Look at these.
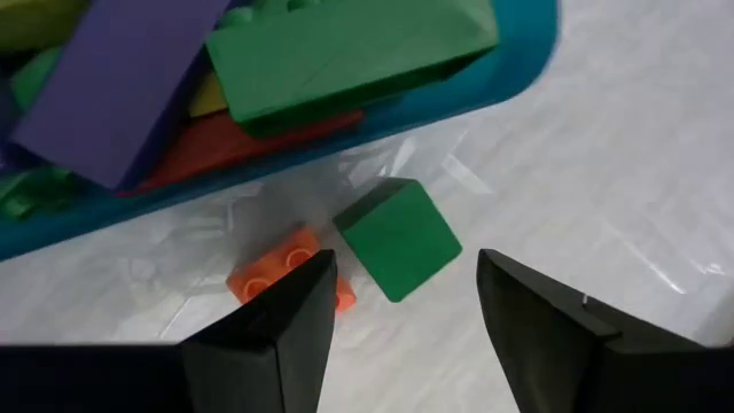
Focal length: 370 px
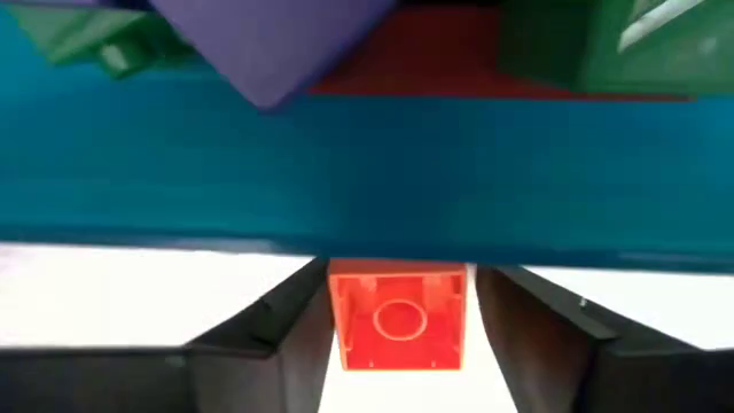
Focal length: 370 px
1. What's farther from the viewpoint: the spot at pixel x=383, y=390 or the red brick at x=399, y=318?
the spot at pixel x=383, y=390
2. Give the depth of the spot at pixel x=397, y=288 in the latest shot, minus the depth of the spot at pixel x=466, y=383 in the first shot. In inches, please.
-3.3 in
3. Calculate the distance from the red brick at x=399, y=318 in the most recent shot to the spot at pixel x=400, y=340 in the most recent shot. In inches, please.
around 0.2 in
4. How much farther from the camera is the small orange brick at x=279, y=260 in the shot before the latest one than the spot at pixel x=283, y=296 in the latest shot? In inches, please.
2.3 in
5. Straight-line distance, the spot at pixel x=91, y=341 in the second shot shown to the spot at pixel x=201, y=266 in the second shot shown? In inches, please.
around 2.5 in
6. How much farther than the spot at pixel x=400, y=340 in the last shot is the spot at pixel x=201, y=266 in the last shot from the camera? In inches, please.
around 1.4 in
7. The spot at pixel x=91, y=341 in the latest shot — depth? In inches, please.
around 5.7 in
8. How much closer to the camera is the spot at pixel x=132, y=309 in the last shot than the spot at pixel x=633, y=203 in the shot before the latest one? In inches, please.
2.0 in
